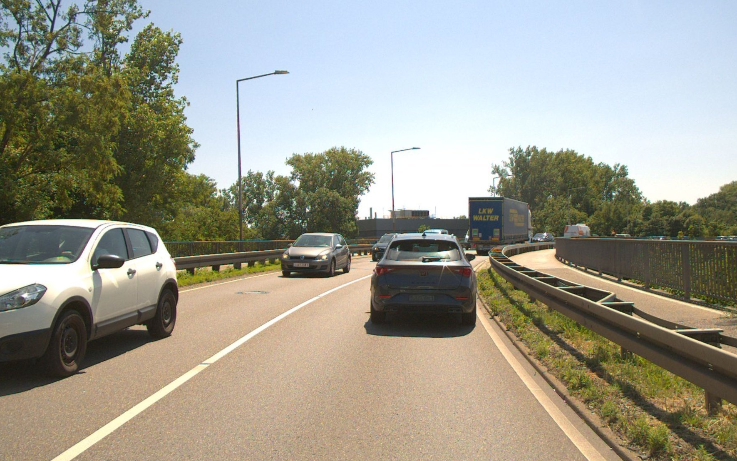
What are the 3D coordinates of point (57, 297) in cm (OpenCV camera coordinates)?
(-317, 65, 692)

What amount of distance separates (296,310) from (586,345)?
21.0ft

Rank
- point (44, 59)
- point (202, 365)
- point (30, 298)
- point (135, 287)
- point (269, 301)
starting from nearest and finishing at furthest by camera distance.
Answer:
point (30, 298) < point (202, 365) < point (135, 287) < point (269, 301) < point (44, 59)

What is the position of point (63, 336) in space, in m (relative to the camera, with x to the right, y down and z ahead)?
(-3.13, 1.04, 6.97)

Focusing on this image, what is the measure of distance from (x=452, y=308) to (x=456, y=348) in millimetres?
1151

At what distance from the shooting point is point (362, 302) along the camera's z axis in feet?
46.9

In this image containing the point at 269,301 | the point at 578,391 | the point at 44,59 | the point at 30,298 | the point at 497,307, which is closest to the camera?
the point at 578,391

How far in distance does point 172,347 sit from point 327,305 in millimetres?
5243

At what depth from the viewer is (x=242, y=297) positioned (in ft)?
50.7

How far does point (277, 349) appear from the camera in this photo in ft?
27.9

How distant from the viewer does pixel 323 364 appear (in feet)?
24.8

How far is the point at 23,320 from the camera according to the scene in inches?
255

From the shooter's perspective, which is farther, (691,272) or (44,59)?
(44,59)

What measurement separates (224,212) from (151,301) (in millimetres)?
23749

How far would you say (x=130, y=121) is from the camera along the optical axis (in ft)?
72.2

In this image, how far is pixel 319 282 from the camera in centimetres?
2039

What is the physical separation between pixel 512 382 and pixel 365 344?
2.76m

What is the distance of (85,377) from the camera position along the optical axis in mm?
6916

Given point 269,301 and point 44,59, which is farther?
point 44,59

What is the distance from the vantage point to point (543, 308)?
1059cm

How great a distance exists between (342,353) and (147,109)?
53.3 feet

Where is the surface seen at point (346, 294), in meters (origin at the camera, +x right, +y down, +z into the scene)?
(-0.54, 1.46, 16.15)

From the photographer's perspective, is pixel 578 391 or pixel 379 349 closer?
pixel 578 391
